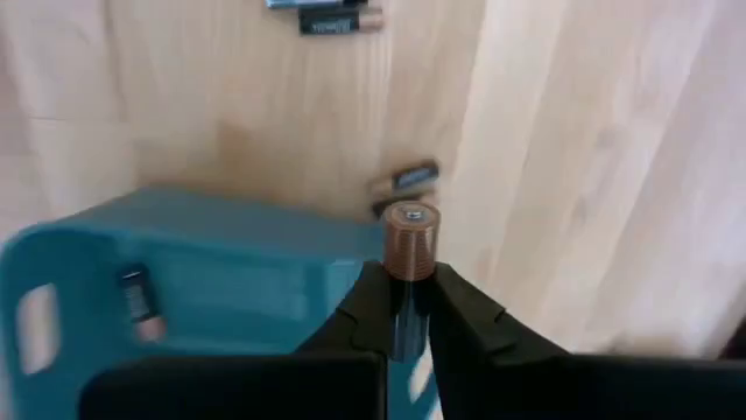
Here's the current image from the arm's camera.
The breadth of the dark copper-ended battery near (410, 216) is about 12mm.
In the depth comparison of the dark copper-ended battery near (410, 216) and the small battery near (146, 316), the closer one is the dark copper-ended battery.
